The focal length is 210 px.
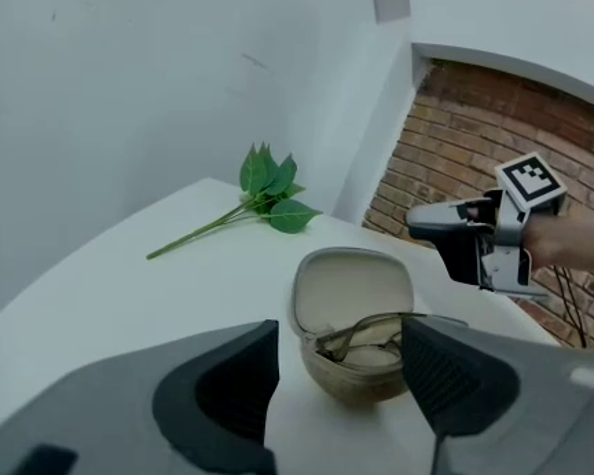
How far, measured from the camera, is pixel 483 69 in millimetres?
413

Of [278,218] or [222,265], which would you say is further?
[278,218]

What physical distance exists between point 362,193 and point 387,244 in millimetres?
376

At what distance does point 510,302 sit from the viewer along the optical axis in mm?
348

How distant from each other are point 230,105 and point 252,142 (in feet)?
0.391

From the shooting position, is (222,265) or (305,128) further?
(305,128)

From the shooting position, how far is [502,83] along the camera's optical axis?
37.7cm

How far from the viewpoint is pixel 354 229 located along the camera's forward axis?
48.6 cm

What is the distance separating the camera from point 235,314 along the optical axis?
0.183 meters

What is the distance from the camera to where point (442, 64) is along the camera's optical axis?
0.523 metres

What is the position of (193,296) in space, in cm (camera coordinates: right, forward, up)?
(-9.5, 18.5, -5.4)

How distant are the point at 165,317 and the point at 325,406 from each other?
0.137 meters

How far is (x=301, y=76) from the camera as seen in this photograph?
0.519 meters

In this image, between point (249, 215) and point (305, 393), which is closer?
point (305, 393)

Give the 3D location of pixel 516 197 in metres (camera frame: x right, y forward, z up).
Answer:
(0.216, 0.133, 0.037)

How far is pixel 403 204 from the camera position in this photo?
0.714 metres

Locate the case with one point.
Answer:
(351,346)

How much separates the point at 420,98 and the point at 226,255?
2.864 ft
